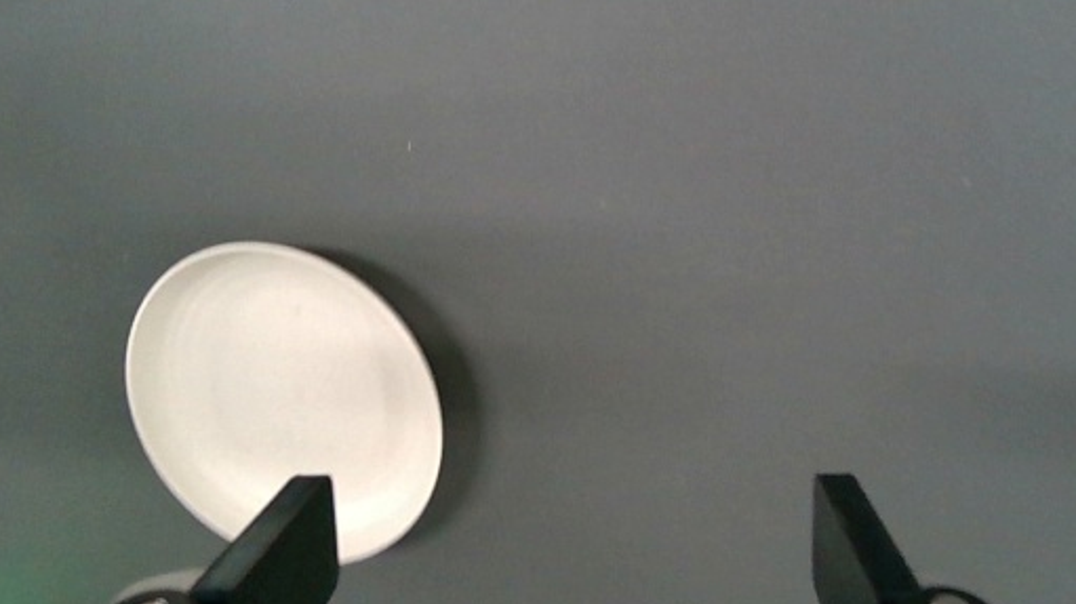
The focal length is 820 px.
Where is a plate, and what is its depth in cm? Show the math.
Location: (272, 371)
Endpoints: (128, 366), (442, 428)
Span in pixels = √((442 − 128)² + (428 − 366)²) = 320 px
Physical span ≈ 19.1 cm
Depth = focal length × physical span / span in pixels = 820 × 19.1 / 320 = 48.9 cm
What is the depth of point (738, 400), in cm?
43.4
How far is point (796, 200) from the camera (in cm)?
40.2
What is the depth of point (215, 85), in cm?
44.7
